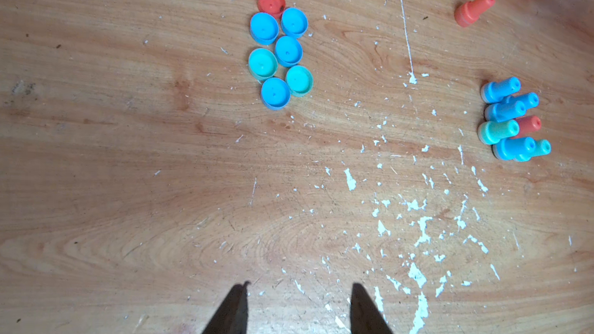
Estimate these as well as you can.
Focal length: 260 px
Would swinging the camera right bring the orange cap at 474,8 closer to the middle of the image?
Yes.
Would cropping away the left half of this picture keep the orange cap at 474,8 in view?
Yes.
